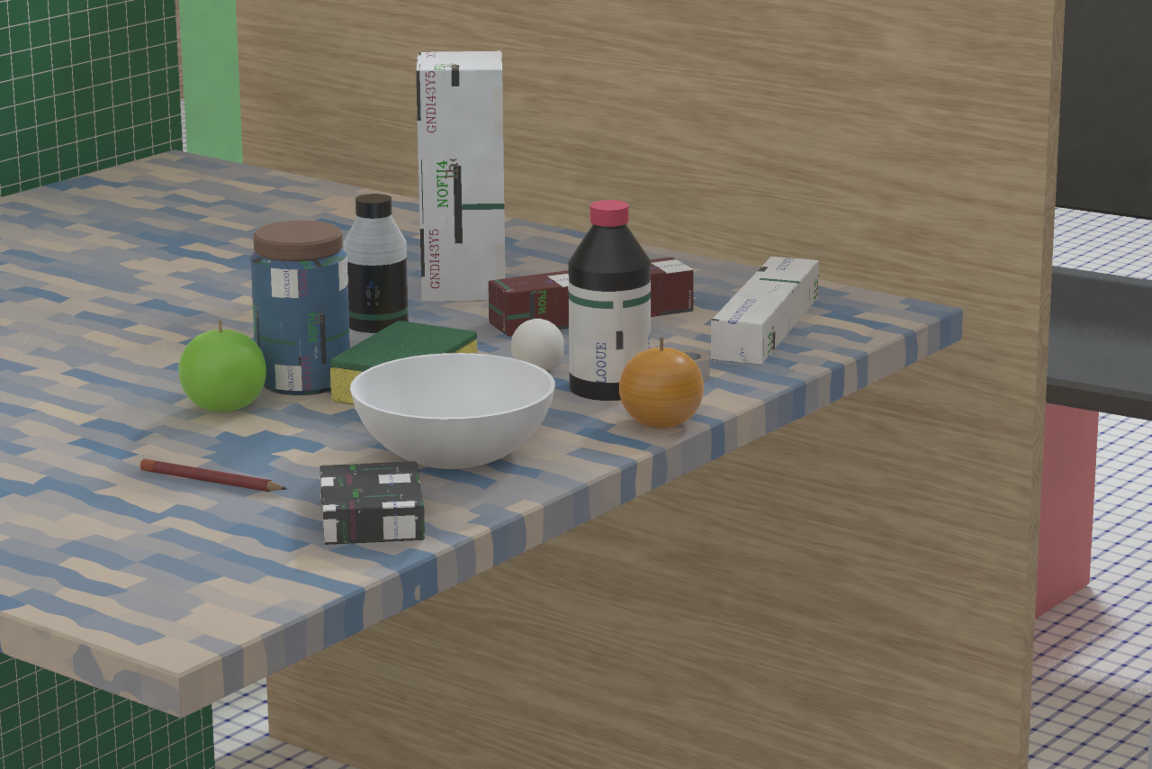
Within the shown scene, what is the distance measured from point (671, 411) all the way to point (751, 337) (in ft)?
0.62

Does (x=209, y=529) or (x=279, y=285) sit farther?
(x=279, y=285)

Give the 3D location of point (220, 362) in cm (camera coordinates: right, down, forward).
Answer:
(-27.0, -1.7, 217.1)

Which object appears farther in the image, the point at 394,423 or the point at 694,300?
the point at 694,300

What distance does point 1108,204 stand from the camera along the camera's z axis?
3455mm

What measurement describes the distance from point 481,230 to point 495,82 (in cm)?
13.0

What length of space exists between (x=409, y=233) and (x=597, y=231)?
51.3cm

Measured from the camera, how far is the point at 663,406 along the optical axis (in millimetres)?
2134

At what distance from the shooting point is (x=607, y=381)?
2.22m

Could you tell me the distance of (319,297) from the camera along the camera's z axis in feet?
7.27

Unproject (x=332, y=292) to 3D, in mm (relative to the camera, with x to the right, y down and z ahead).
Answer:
(-190, -72, 2222)

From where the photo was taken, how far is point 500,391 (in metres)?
2.16

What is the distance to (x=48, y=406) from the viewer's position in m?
2.22

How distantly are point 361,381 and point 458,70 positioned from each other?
40.0cm

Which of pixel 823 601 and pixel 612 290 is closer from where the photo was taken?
pixel 612 290

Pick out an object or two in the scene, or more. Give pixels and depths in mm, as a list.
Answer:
- jar [300, 303]: 2212 mm

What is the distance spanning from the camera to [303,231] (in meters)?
2.23

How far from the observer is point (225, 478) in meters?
2.05
